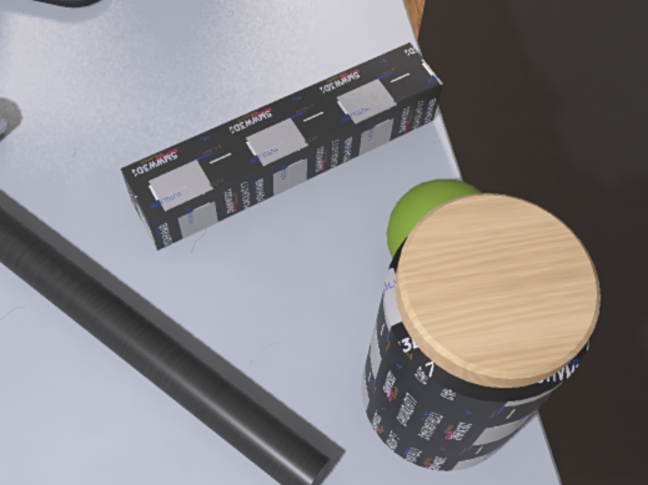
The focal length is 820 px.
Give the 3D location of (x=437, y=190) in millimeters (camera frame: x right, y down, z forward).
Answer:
(61, -28, 439)

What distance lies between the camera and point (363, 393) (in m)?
0.430

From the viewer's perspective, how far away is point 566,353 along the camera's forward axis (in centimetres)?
30.0

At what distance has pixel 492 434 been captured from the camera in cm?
35.9

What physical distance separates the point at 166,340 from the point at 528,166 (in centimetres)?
92.9

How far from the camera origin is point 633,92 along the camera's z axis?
0.910 meters

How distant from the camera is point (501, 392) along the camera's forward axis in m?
0.310

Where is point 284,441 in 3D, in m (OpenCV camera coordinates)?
(-0.020, 0.098, 0.407)

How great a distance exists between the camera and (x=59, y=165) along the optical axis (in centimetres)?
50.3

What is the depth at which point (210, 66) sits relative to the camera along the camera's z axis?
0.542m

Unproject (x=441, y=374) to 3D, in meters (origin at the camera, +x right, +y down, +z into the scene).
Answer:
(0.044, 0.050, 0.313)

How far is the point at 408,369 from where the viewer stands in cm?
32.6

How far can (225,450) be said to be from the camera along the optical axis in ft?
1.408
